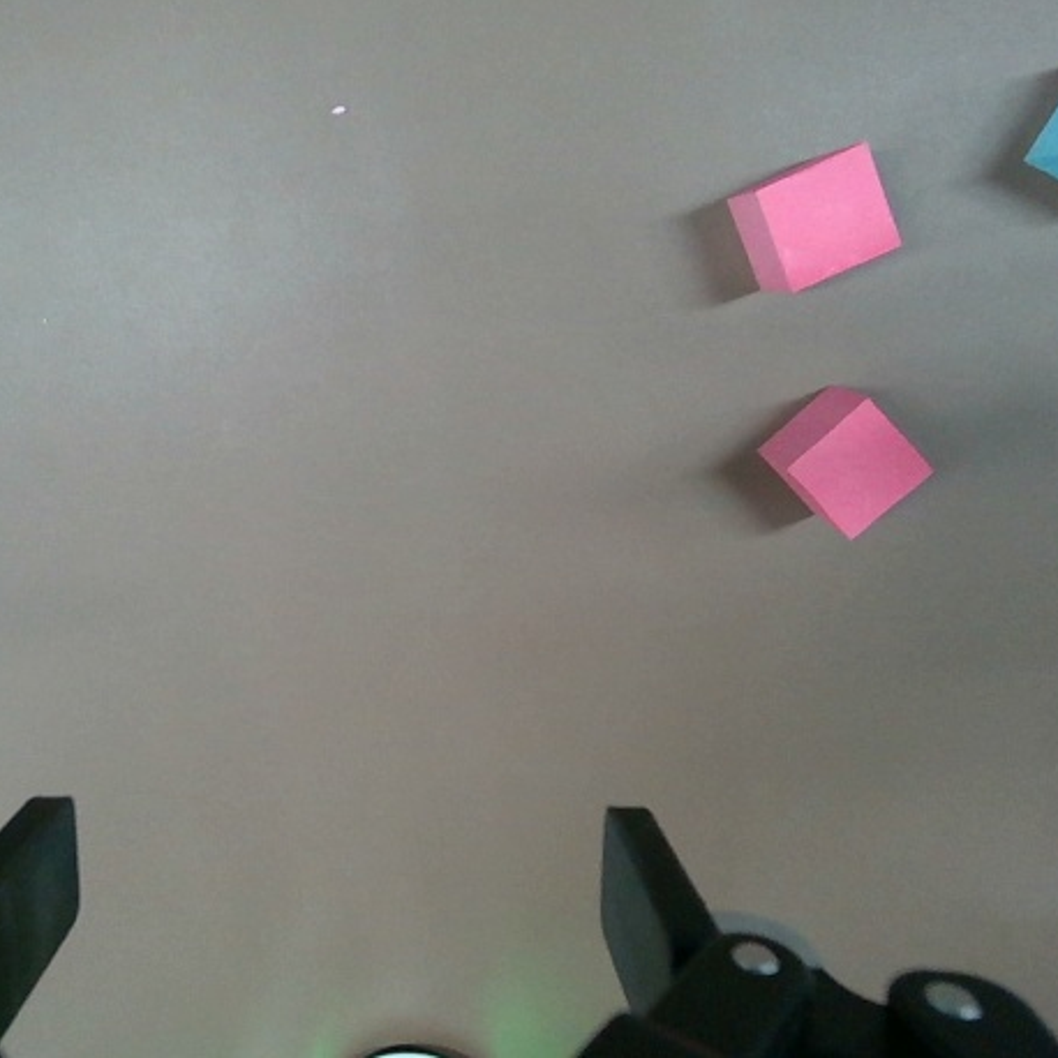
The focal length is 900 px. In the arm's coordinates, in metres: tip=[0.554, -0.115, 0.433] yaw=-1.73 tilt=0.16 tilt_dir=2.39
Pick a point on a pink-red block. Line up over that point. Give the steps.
Pink-red block: pixel (844, 458)
Where the gripper would land: (441, 460)
Offset right in the picture ~ 0.232 m
Offset up in the picture ~ 0.010 m
Picture right, in the arm's axes = (cos(yaw), sin(yaw)) = (cos(-1.73), sin(-1.73)) = (-0.159, -0.987)
Picture up, in the arm's axes = (-sin(yaw), cos(yaw)) = (0.987, -0.159)
Move = offset right * picture right + offset up * picture up = 0.232 * (-0.159, -0.987) + 0.010 * (0.987, -0.159) = (-0.027, -0.231) m
Goal = tip + move = (0.554, -0.115) + (-0.027, -0.231) = (0.527, -0.346) m
Distance to move = sqrt((-0.027)**2 + (-0.231)**2) = 0.233 m
Lined up to begin with (within 0.02 m)? 0.233 >= 0.02, so no
